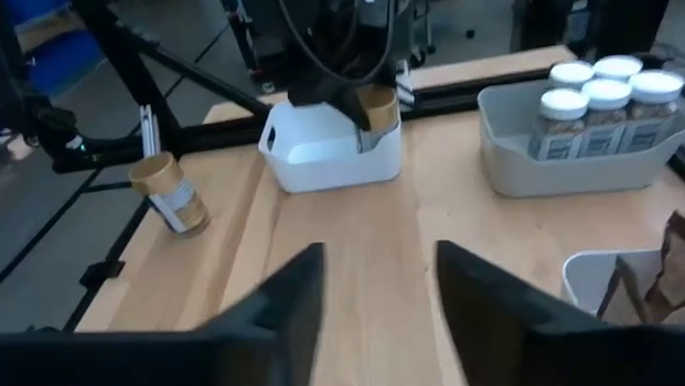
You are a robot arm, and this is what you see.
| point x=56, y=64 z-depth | 346.2 centimetres. |
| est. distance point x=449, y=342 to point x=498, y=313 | 28.8 centimetres. |
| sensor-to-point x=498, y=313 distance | 6.9 centimetres. |
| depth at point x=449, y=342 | 32.5 centimetres. |
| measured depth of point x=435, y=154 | 53.0 centimetres. |
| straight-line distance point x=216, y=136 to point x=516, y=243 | 54.1 centimetres. |
